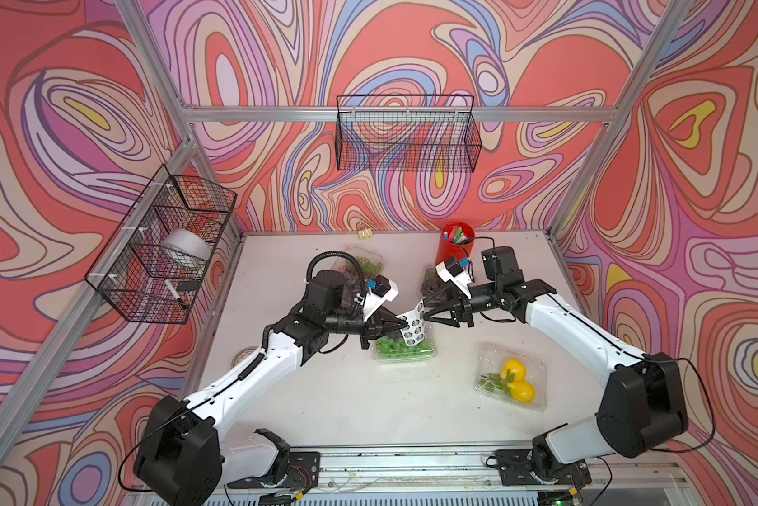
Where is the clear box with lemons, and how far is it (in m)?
(500, 375), 0.851 m
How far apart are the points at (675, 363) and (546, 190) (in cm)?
80.8
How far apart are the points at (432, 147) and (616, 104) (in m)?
0.501
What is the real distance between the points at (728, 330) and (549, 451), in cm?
41.2
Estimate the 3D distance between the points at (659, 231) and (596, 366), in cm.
51.7
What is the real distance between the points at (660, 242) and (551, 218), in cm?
45.8
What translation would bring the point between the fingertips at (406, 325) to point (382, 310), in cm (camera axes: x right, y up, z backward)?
-5.3, 3.6, 2.9
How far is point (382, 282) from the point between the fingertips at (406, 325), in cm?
14.4
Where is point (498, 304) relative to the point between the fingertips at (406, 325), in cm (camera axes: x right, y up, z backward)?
18.2, 5.3, 4.8
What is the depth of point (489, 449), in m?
0.789
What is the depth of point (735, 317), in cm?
62.2
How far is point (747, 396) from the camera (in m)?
0.608
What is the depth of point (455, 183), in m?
1.118
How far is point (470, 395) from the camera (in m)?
0.859
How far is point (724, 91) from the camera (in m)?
0.647
